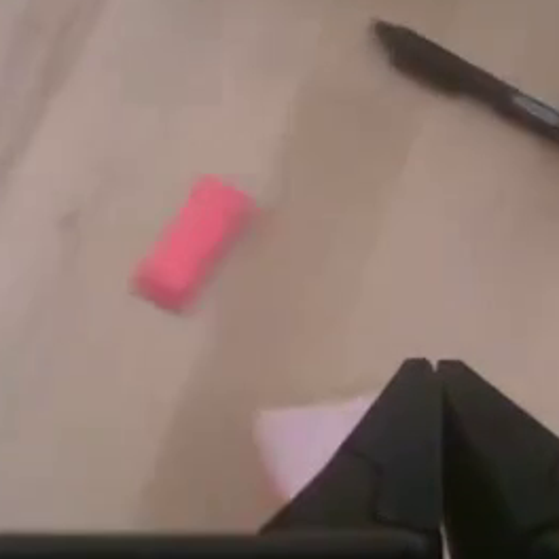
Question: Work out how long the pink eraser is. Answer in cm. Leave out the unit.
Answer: 5.1

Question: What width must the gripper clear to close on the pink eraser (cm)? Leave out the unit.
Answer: 2.3

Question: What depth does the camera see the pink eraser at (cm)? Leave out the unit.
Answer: 24.4

